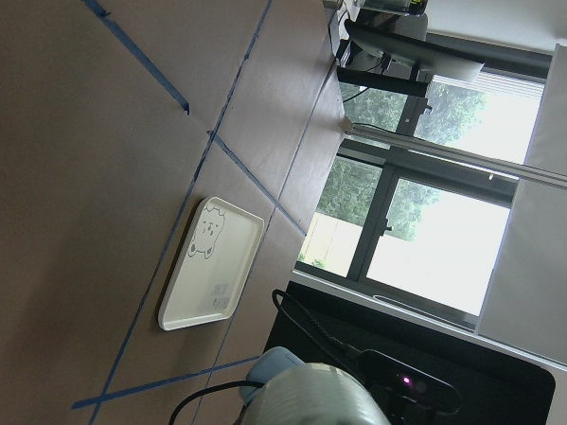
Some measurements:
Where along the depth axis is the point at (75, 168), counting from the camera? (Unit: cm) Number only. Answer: 42.8
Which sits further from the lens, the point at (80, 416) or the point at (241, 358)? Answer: point at (241, 358)
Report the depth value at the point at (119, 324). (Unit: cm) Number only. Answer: 58.0
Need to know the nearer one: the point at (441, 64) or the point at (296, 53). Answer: point at (296, 53)
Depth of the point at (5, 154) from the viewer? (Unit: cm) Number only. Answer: 35.4
